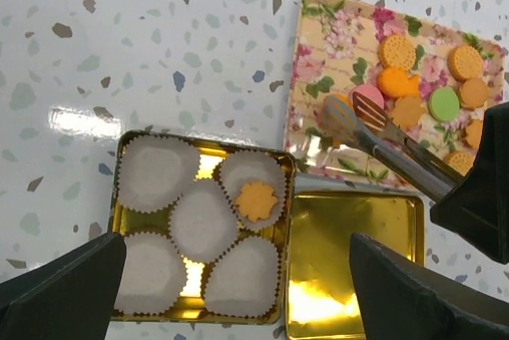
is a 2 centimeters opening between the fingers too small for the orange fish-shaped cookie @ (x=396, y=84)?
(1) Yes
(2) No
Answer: (1)
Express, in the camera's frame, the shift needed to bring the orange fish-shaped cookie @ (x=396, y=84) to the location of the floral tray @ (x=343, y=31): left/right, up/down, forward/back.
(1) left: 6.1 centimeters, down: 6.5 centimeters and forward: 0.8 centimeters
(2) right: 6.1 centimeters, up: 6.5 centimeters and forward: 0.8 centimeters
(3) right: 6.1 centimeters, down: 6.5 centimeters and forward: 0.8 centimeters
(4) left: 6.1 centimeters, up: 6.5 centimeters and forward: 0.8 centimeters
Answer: (4)
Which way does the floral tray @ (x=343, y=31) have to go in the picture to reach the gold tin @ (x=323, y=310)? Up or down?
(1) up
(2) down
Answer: (2)
